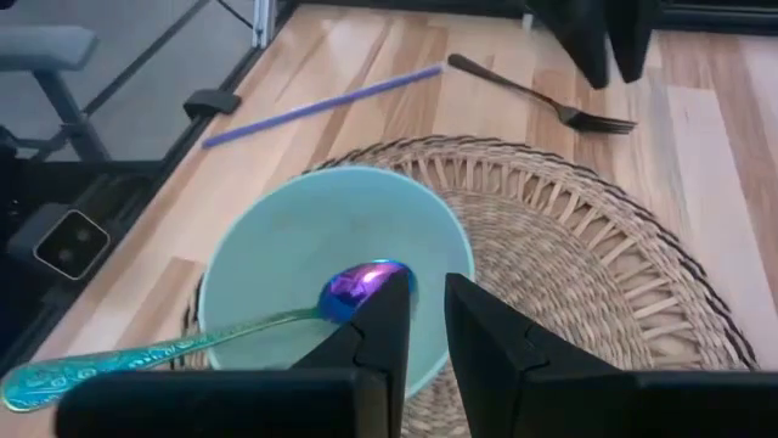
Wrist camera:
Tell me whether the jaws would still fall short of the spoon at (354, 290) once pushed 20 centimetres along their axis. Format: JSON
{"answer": false}
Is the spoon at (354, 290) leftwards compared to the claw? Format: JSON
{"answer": true}
